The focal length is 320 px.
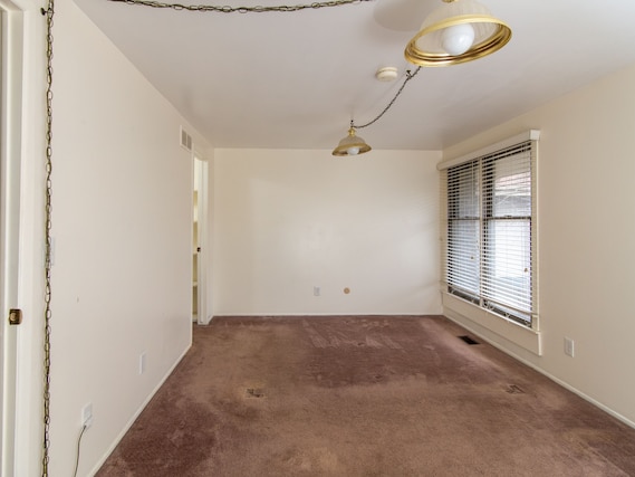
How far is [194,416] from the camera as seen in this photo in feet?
7.20

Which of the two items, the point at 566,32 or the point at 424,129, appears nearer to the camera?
the point at 566,32

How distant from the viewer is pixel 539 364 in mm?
2856

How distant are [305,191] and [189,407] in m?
3.00

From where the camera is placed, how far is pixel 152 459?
70.6 inches

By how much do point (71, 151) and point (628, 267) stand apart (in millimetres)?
3334

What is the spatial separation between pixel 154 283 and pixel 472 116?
3.24m

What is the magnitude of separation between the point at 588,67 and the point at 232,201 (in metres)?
3.86

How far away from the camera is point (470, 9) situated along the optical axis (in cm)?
110

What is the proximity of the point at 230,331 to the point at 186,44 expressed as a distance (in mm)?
3073

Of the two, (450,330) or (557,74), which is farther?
(450,330)

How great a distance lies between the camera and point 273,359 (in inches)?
123

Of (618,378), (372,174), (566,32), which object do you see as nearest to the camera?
(566,32)

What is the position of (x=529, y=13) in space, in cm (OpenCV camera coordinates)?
(104, -109, 155)

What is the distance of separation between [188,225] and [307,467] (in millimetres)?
2394

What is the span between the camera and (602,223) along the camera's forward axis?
2278 millimetres

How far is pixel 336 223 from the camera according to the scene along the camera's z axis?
4571 mm

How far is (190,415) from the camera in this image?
7.25 ft

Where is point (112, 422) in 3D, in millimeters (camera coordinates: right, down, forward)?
(-1195, 1074, 1889)

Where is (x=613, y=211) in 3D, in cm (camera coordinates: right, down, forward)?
(205, -19, 220)

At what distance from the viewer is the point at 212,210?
4379 millimetres

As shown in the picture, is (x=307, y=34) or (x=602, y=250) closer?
(x=307, y=34)

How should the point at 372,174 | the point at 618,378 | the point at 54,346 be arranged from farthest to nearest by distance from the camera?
the point at 372,174
the point at 618,378
the point at 54,346
